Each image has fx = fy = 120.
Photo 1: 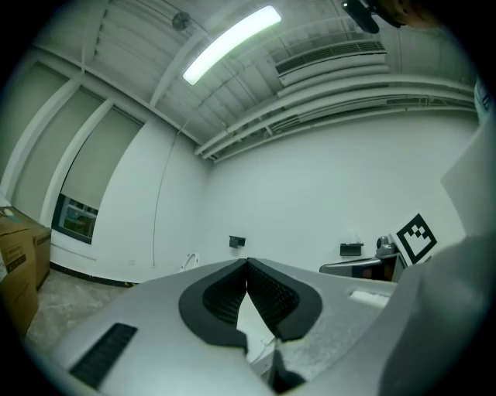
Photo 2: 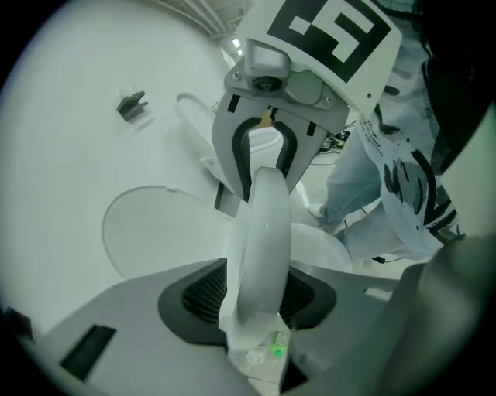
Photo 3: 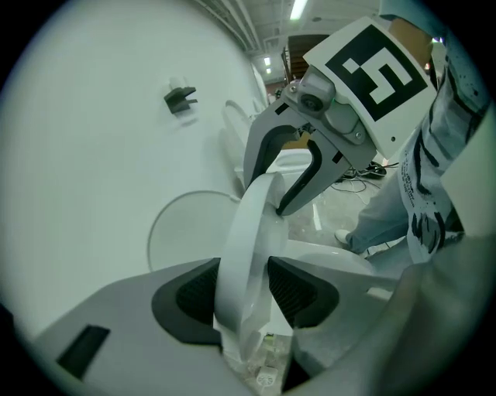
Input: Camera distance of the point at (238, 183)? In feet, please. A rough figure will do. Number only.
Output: 4
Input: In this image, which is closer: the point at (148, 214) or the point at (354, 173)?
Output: point at (148, 214)
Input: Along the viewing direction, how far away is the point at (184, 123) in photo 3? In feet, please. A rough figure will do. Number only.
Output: 2
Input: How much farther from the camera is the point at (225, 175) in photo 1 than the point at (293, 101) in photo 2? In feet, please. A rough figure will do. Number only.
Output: 7
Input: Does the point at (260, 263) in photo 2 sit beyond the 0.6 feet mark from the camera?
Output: no
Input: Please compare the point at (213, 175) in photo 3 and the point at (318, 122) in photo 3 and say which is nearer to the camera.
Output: point at (318, 122) in photo 3
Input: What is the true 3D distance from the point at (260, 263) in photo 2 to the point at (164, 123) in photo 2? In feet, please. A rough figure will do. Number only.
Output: 3
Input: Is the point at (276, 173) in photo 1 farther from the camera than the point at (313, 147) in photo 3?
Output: yes
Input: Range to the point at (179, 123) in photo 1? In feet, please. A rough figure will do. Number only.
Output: 6
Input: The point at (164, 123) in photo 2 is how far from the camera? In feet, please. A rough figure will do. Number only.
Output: 2
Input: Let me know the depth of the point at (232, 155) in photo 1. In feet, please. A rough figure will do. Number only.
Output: 7
